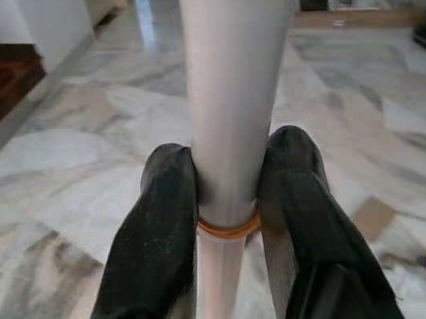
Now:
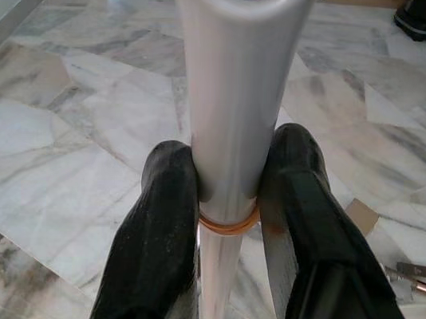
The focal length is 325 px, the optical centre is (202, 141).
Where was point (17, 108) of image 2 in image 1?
[69, 133]
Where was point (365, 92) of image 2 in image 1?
[383, 104]
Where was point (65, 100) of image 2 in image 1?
[109, 126]
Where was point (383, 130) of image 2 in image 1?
[401, 136]
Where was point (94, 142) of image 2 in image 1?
[133, 158]
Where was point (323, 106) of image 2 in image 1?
[341, 118]
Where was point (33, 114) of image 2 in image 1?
[82, 138]
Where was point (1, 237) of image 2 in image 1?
[57, 234]
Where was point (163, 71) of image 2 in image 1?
hidden
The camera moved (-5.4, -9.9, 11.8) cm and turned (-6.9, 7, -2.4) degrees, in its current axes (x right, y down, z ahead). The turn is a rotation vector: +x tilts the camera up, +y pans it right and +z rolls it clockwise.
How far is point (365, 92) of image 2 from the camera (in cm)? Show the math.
Same point in image 1: (383, 104)
Lens distortion: small
With the camera's turn undone = (383, 104) rotated by (6.9, -7, 2.4) degrees = (339, 74)
Parallax in x = 339 - 365 = -26 px
Pixels from centre = 339 - 202 = 137 px
Depth = (focal length * move right - pixels from centre * move ahead) / parallax = (325 * (-5.4) - 137 * 11.8) / (-26) = (-1755 - 1616.6) / (-26) = -3371.6 / (-26) = 129.7 cm
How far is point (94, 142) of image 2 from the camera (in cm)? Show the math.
Same point in image 1: (133, 158)
Lens distortion: small
With the camera's turn undone = (133, 158) rotated by (6.9, -7, 2.4) degrees = (90, 115)
Parallax in y = 115 - 142 = -27 px
Pixels from centre = 115 - 141 = -26 px
Depth = (focal length * move down - pixels from centre * move ahead) / parallax = (325 * (-9.9) - (-26) * 11.8) / (-27) = (-3217.5 - (-306.8)) / (-27) = -2910.7 / (-27) = 107.8 cm
